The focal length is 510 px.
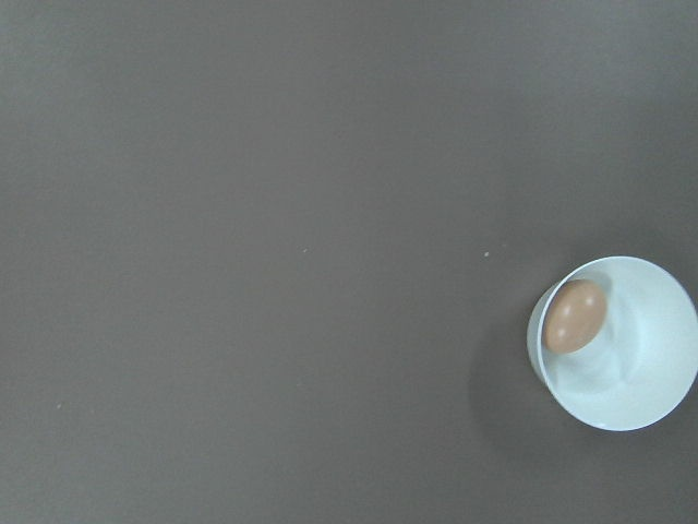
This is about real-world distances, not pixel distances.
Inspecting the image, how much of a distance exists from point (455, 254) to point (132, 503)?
29.4 cm

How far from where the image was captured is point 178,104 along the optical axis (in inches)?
14.91

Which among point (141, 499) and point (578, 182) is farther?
point (578, 182)

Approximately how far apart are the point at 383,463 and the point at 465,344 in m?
0.106

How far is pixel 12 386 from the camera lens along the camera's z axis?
14.02 inches

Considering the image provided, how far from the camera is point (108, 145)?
37.3cm

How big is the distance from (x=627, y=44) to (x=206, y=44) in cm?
33.4

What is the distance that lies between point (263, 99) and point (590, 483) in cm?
38.1

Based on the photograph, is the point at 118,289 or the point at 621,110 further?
the point at 621,110

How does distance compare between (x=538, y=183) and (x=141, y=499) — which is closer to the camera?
(x=141, y=499)

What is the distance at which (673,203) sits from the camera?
0.404m

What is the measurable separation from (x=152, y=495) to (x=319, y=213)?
234 millimetres

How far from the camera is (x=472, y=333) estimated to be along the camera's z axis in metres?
0.384

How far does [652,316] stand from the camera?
38.9 cm

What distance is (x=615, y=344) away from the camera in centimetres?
38.7

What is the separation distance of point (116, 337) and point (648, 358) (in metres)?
0.397

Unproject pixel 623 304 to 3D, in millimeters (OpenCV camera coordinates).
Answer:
(211, 30, 390)

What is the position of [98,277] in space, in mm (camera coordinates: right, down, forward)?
(-181, 9, 366)

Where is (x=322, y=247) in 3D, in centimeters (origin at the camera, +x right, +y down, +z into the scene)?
(-2.0, -1.3, 38.0)

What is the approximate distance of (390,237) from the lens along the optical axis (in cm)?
38.4

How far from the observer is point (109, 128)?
0.374 m
